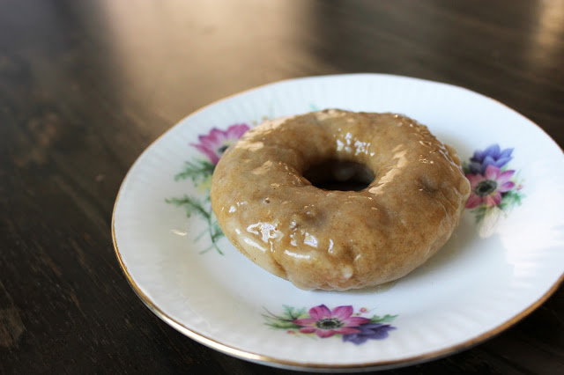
1. I'd like to know the distance between the donut at (339, 216) and the donut hole at (339, 175). A rough figure will do.
That's roughly 5 cm.
2. Say which is physically larger, the donut at (339, 216) or the donut hole at (339, 175).
It'd be the donut.
3. From the camera, how far is the donut hole at (339, 175)? A rough figure will do.
28 cm or so.
